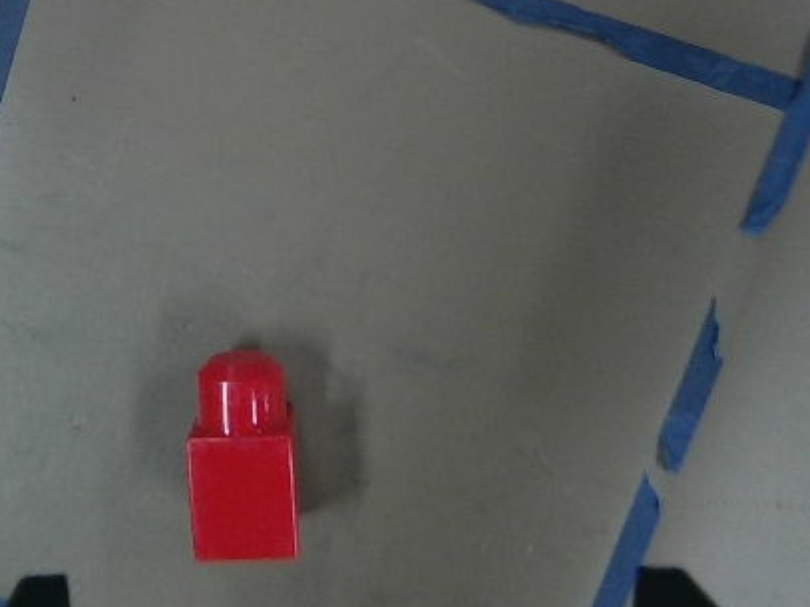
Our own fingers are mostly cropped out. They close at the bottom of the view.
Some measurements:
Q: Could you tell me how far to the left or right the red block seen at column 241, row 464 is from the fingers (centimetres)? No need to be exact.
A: left 2 cm
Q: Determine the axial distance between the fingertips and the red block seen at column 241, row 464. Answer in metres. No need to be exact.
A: 0.11 m
